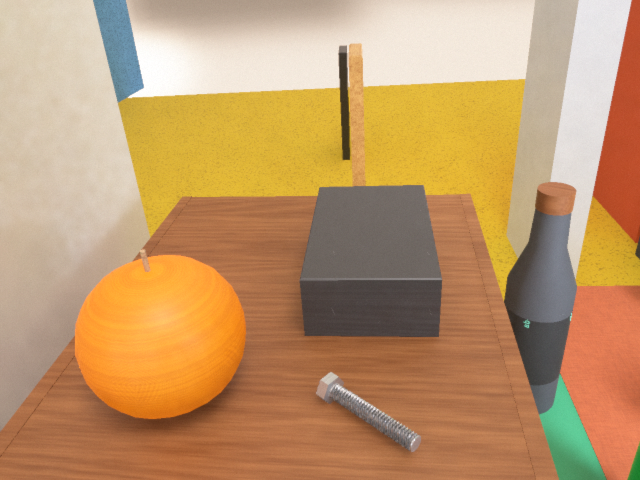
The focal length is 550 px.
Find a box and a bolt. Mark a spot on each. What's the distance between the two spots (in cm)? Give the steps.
Box: pixel (371, 264), depth ≈ 29.6 cm
Bolt: pixel (366, 411), depth ≈ 24.5 cm
Difference in the image plane ≈ 6.4 cm
Depth difference = 29.6 - 24.5 = 5.1 cm
Total distance = √(difference in the image plane² + depth difference²) = √(6.4² + 5.1²) = 8.2 cm
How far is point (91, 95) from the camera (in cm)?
45.4
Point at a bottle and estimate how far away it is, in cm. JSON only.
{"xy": [544, 292], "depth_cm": 47.4}
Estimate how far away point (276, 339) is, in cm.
30.7
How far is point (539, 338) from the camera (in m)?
0.49
